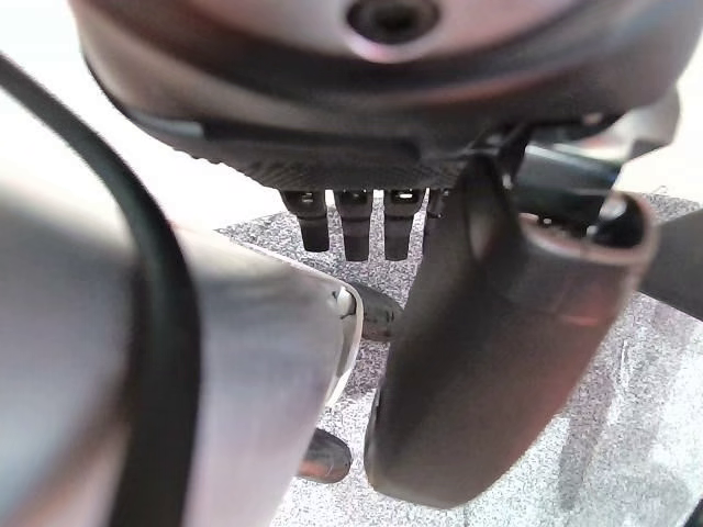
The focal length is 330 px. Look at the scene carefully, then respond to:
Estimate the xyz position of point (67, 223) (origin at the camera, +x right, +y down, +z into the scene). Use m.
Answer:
(-0.062, -0.011, 0.068)

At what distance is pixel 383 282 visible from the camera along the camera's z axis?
0.510 metres

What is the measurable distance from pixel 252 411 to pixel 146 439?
0.035 m

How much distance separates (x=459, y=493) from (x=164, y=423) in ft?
0.283

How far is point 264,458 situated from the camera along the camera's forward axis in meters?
0.113

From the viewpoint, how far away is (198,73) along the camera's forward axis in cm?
4.8

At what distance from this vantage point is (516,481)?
530 mm

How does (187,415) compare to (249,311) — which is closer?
(187,415)

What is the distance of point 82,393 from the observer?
63mm

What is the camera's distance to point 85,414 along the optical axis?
0.206ft

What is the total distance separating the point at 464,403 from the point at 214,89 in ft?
0.249

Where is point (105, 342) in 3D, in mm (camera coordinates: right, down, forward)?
(-53, 13, 67)

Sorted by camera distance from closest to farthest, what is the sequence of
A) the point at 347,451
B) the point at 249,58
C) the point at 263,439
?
the point at 249,58 < the point at 263,439 < the point at 347,451

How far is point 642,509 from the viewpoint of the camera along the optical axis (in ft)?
1.794

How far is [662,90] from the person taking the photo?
0.150 ft

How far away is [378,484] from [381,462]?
1.4 cm

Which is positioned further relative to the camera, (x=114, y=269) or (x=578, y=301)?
(x=114, y=269)

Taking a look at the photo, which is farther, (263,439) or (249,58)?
(263,439)

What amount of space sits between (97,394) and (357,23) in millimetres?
79

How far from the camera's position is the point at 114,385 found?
6.8 centimetres

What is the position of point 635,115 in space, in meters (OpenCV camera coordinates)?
(0.040, -0.024, 0.048)

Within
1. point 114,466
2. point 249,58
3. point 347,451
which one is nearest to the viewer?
point 249,58

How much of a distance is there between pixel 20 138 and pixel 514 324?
0.374 feet
